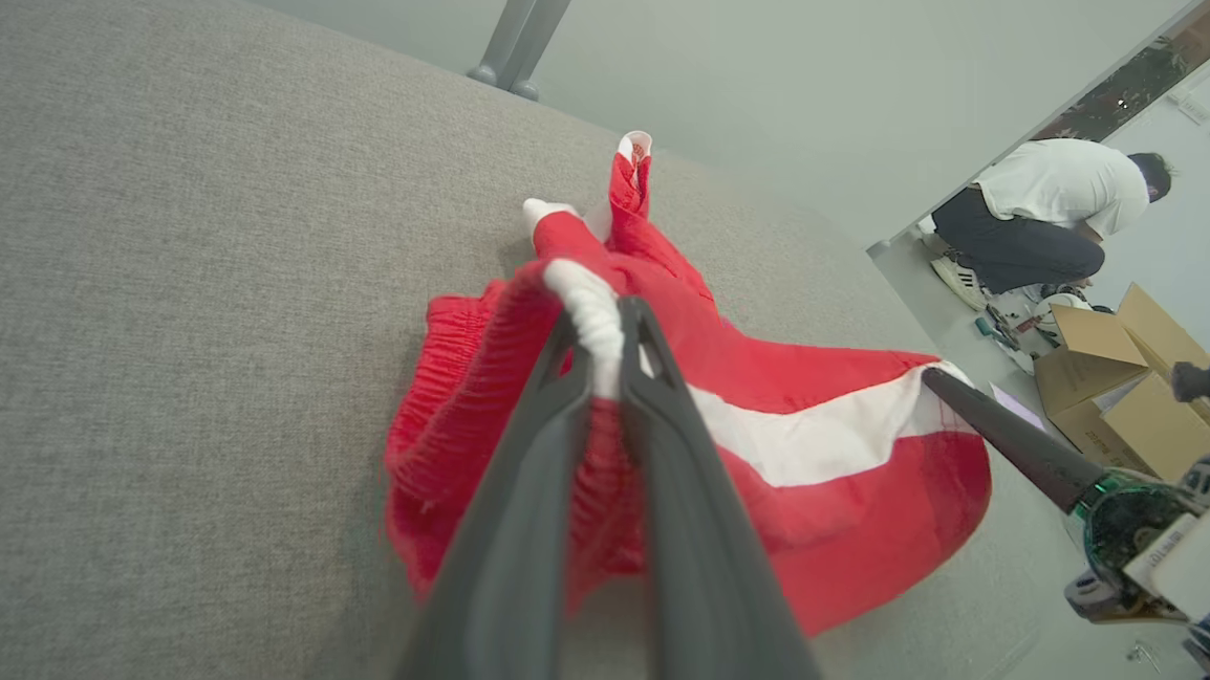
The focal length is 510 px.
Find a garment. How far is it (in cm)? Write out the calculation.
Pixel: (1022, 251)
Endpoints: (994, 293), (1026, 218)
Apparent span = √((1026 − 994)² + (293 − 218)²) = 82 px
Actual span ≈ 34.9 cm
Distance from the camera = focal length × actual span / apparent span = 510 × 34.9 / 82 = 217.1 cm
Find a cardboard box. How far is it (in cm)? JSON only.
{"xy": [1133, 430], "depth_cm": 163.0}
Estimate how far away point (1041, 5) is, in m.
0.79
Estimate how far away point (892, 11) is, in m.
0.75
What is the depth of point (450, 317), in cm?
21.2
